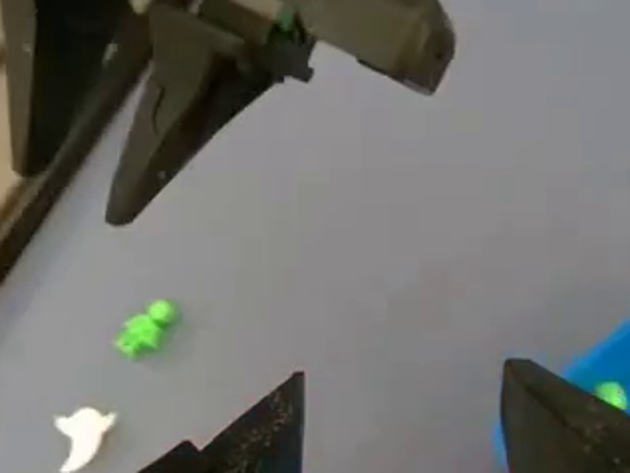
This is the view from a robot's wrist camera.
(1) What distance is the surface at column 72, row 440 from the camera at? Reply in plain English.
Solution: From the viewpoint of this photo, the surface at column 72, row 440 is 12.4in away.
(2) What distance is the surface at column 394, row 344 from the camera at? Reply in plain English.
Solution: From the viewpoint of this photo, the surface at column 394, row 344 is 13.0in away.
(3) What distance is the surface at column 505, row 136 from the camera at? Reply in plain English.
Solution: From the viewpoint of this photo, the surface at column 505, row 136 is 15.7in away.
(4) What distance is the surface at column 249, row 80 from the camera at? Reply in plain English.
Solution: From the viewpoint of this photo, the surface at column 249, row 80 is 8.2in away.
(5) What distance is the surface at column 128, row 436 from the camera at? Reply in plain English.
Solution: From the viewpoint of this photo, the surface at column 128, row 436 is 12.7in away.
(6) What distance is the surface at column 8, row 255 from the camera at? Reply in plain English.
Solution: From the viewpoint of this photo, the surface at column 8, row 255 is 15.5in away.
